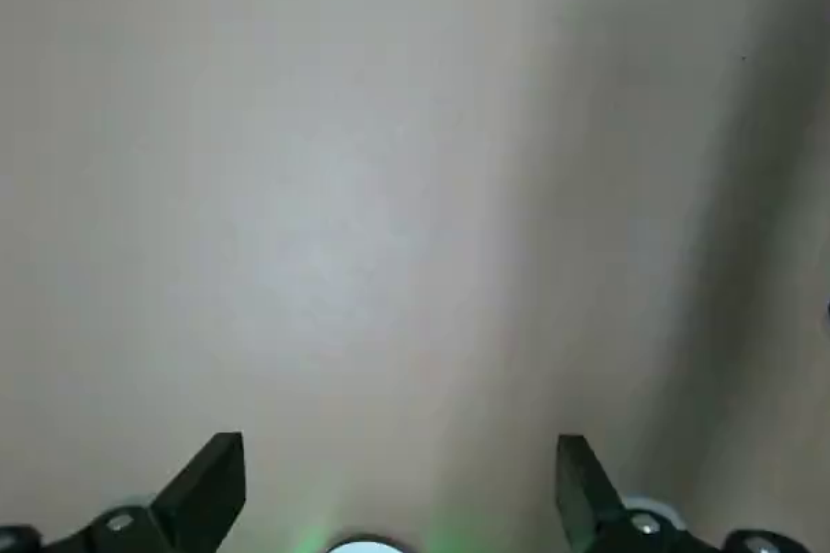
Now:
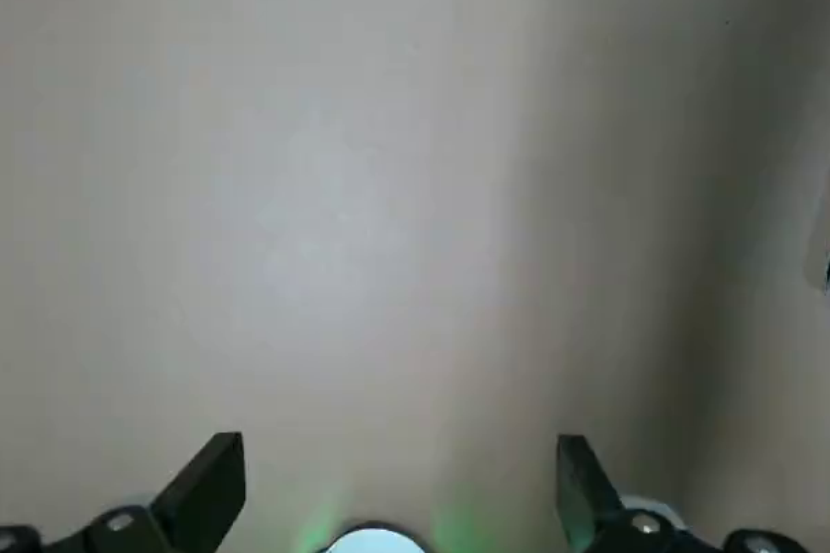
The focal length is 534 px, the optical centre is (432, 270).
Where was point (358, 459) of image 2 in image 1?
[355, 470]
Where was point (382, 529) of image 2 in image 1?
[375, 541]
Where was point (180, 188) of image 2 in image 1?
[192, 190]
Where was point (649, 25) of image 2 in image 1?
[668, 55]
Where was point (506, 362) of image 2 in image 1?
[509, 379]
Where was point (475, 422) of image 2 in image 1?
[475, 438]
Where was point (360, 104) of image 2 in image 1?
[379, 117]
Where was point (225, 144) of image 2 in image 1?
[240, 149]
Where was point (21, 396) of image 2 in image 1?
[16, 391]
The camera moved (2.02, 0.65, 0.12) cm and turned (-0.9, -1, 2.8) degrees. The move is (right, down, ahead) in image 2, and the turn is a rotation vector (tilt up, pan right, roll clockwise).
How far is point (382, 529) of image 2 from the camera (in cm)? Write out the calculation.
In image 1: (375, 541)
Lens distortion: small
Corrected for the turn = (375, 541) rotated by (0.9, 1, -2.8) degrees = (398, 532)
Shift in x = 398 − 382 = 16 px
Pixels from centre = 398 − 432 = -34 px
Depth = (focal length × move right − pixels from centre × move ahead) ÷ shift = (534 × 2.02 − (-34) × 0.12) ÷ 16 = (1078.68 − (-4.08)) ÷ 16 = 1082.76 ÷ 16 = 67.7 cm
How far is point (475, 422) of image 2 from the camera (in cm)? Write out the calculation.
In image 1: (475, 438)
Lens distortion: small
Corrected for the turn = (475, 438) rotated by (0.9, 1, -2.8) degrees = (492, 427)
Shift in x = 492 − 475 = 17 px
Pixels from centre = 492 − 432 = 60 px
Depth = (focal length × move right − pixels from centre × move ahead) ÷ shift = (534 × 2.02 − 60 × 0.12) ÷ 17 = (1078.68 − 7.2) ÷ 17 = 1071.48 ÷ 17 = 63.0 cm
